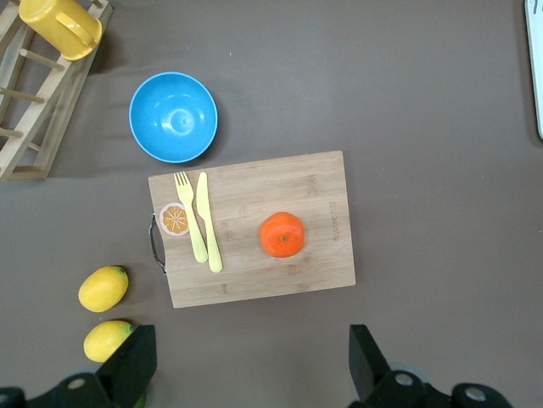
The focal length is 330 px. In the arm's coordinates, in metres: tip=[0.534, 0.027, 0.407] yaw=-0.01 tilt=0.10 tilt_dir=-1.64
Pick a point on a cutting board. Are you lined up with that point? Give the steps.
Cutting board: at (304, 186)
Where the gripper would land: (269, 201)
Offset right in the image ≈ 0.059 m
Offset up in the image ≈ 0.024 m
Image right, in the arm's axes = (cos(yaw), sin(yaw)) = (cos(-0.01), sin(-0.01)) = (1.000, -0.010)
Image up, in the arm's axes = (-sin(yaw), cos(yaw)) = (0.010, 1.000)
Move = offset right × image right + offset up × image up = 0.059 × (1.000, -0.010) + 0.024 × (0.010, 1.000) = (0.059, 0.023) m
Goal = tip + move = (0.534, 0.027) + (0.059, 0.023) = (0.593, 0.050) m
Distance to move = √(0.059² + 0.023²) = 0.063 m
Lined up (within 0.02 m)? 0.063 ≥ 0.02, so no
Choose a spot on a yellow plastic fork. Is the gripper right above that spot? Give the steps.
Yellow plastic fork: at (185, 191)
Where the gripper would land: (269, 201)
Offset right in the image ≈ -0.139 m
Offset up in the image ≈ 0.020 m
Image right, in the arm's axes = (cos(yaw), sin(yaw)) = (cos(-0.01), sin(-0.01)) = (1.000, -0.010)
Image up, in the arm's axes = (-sin(yaw), cos(yaw)) = (0.010, 1.000)
Move = offset right × image right + offset up × image up = -0.139 × (1.000, -0.010) + 0.020 × (0.010, 1.000) = (-0.139, 0.021) m
Goal = tip + move = (0.534, 0.027) + (-0.139, 0.021) = (0.395, 0.048) m
Distance to move = √((-0.139)² + 0.021²) = 0.141 m
Lined up (within 0.02 m)? 0.141 ≥ 0.02, so no
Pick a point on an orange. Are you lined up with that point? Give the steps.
Orange: at (282, 229)
Where the gripper would land: (269, 201)
Offset right in the image ≈ 0.019 m
Offset up in the image ≈ -0.035 m
Image right, in the arm's axes = (cos(yaw), sin(yaw)) = (cos(-0.01), sin(-0.01)) = (1.000, -0.010)
Image up, in the arm's axes = (-sin(yaw), cos(yaw)) = (0.010, 1.000)
Move = offset right × image right + offset up × image up = 0.019 × (1.000, -0.010) + (-0.035) × (0.010, 1.000) = (0.019, -0.035) m
Goal = tip + move = (0.534, 0.027) + (0.019, -0.035) = (0.553, -0.008) m
Distance to move = √(0.019² + (-0.035)²) = 0.040 m
Lined up (within 0.02 m)? 0.040 ≥ 0.02, so no
